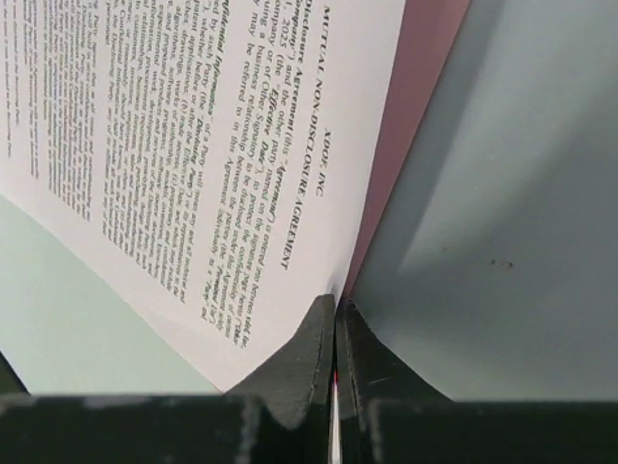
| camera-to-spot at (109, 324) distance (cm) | 24.8 |
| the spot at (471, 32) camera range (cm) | 11.1 |
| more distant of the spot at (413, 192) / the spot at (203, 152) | spot at (203, 152) |
